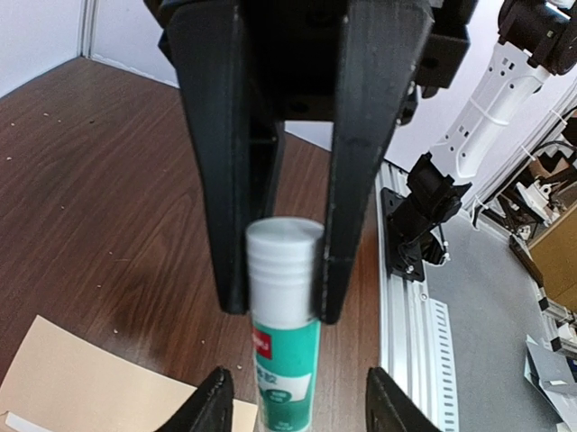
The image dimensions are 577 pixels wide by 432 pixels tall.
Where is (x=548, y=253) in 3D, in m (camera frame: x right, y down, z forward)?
(2.232, 0.251, 2.047)

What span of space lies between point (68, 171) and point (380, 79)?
1.315 ft

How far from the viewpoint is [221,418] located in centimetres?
7.5

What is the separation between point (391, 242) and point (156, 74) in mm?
584

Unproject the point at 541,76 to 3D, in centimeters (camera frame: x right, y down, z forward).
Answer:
(26.4, -16.0, 22.7)

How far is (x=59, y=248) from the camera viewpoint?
248 millimetres

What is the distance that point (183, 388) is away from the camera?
0.734 ft

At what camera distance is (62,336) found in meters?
0.201

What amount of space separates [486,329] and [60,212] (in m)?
0.635

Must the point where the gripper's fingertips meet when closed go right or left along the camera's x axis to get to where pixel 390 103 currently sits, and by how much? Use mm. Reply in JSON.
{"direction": "right", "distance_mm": 18}

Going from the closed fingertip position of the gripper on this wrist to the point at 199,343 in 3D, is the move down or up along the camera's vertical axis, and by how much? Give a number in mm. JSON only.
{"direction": "down", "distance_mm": 57}

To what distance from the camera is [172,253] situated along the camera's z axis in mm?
307

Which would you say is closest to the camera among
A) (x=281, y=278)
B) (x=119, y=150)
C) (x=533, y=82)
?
(x=281, y=278)

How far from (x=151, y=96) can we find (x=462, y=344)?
0.661m

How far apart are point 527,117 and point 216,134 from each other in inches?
27.74

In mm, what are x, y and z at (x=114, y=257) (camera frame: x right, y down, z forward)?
(-186, 34, 273)

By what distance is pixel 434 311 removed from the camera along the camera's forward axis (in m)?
0.404

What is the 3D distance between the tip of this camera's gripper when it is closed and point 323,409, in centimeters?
21.1

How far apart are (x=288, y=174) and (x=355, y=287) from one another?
0.684 feet

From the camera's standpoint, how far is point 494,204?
2.754 ft

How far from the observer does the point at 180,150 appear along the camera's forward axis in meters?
0.413

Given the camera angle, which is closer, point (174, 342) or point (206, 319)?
point (174, 342)

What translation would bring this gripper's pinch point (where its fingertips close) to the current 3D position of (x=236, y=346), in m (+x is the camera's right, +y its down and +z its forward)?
(-0.058, 0.063, 0.178)

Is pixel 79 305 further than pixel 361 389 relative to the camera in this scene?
No

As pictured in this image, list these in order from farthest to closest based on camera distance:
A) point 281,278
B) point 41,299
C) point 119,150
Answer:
1. point 119,150
2. point 41,299
3. point 281,278

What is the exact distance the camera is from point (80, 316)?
22.1 centimetres
